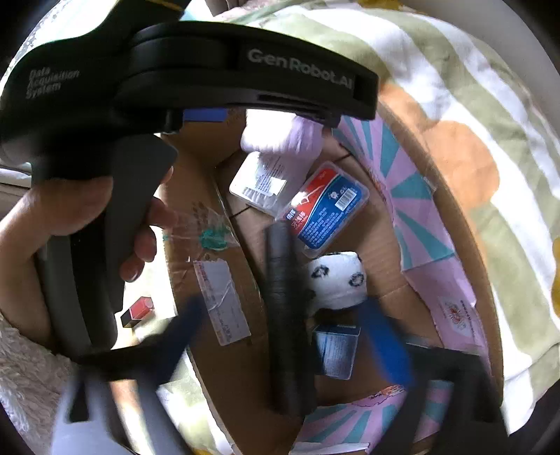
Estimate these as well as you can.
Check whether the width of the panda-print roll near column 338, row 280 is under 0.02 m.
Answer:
No.
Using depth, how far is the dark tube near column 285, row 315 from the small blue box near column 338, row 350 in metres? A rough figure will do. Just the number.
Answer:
0.05
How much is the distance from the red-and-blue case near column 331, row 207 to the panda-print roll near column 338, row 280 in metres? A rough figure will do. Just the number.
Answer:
0.06
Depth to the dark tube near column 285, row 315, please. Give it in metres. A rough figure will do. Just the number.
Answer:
0.16
